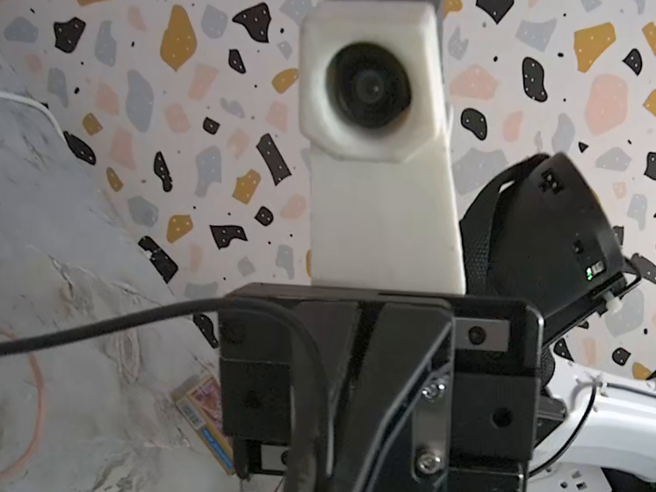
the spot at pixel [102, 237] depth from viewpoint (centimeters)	66.7
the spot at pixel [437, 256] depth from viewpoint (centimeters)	17.6
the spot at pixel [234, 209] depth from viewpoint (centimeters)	77.3
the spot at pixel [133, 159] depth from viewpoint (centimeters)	78.7
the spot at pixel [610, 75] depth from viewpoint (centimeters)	69.8
